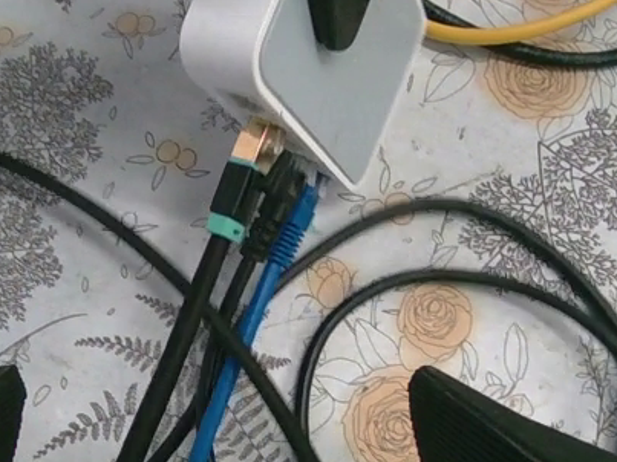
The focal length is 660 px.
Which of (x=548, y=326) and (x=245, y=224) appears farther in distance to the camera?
(x=548, y=326)

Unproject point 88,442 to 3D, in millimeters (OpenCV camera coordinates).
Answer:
(-78, 75, 221)

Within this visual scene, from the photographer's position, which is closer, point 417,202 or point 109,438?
point 109,438

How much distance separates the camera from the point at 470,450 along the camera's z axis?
114 mm

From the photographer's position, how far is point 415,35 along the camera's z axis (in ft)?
0.802

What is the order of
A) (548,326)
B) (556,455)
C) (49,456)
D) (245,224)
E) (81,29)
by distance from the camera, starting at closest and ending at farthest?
1. (556,455)
2. (245,224)
3. (49,456)
4. (548,326)
5. (81,29)

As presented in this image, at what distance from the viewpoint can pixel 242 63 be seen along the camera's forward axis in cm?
15.8

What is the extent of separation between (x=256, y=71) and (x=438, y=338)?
0.126m

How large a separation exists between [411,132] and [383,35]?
0.054m

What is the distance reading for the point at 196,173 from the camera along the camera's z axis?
0.255 metres

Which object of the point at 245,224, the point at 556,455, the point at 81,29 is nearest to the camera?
the point at 556,455

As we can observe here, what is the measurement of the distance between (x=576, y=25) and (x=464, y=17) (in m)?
0.043

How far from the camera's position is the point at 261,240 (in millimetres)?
217

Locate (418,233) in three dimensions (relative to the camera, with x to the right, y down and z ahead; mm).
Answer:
(40, 2, 251)

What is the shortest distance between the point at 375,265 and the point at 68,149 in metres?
0.128

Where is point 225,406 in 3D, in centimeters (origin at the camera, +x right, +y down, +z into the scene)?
(-2.8, 5.9, 21.5)

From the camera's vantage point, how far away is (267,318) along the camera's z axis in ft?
0.783

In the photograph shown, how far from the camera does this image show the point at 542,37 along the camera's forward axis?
279 millimetres

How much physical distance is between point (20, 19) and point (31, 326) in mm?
132

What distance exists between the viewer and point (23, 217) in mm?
246

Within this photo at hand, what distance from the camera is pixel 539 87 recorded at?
27.2 cm

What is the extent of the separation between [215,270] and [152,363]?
6.5 centimetres
